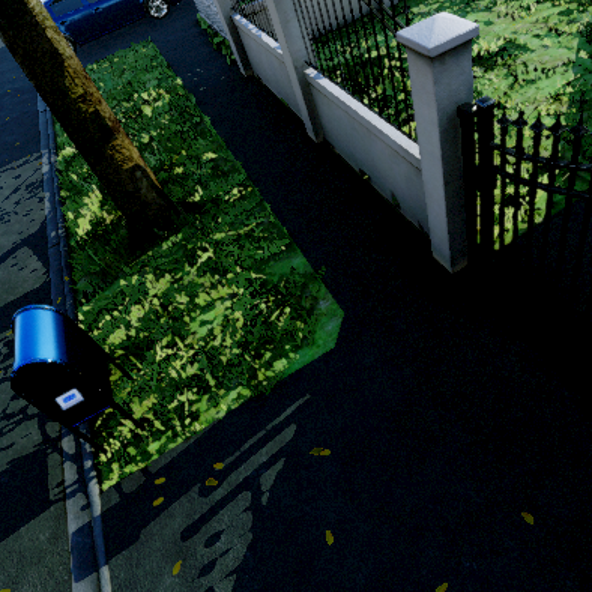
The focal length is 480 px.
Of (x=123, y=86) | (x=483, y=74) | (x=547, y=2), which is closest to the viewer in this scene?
(x=483, y=74)

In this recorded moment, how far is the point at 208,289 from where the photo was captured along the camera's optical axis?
19.5 feet

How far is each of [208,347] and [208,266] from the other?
49.4 inches

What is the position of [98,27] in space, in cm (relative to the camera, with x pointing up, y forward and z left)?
(727, 1312, 525)

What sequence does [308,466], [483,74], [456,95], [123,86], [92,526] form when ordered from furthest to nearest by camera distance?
1. [123,86]
2. [483,74]
3. [92,526]
4. [308,466]
5. [456,95]

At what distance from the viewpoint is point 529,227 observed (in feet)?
11.5

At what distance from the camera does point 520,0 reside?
816cm

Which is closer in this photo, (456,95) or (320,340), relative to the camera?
(456,95)

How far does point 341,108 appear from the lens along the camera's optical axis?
5806mm

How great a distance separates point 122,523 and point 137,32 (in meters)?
13.0

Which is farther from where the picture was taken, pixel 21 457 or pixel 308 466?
pixel 21 457

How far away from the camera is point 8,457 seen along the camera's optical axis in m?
5.36

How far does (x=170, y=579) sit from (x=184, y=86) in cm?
892

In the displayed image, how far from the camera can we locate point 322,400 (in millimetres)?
4501

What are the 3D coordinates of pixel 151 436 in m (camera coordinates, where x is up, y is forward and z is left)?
(-1.33, 4.95, 1.36)

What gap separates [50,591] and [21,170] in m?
7.88

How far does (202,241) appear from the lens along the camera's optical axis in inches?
255

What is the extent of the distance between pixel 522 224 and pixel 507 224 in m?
0.17

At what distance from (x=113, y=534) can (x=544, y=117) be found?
6684 millimetres

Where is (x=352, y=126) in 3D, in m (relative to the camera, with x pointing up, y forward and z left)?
(2.11, 5.79, -0.72)

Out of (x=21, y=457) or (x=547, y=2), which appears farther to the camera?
(x=547, y=2)

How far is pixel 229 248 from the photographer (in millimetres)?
6229

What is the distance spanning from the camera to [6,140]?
10.9 meters
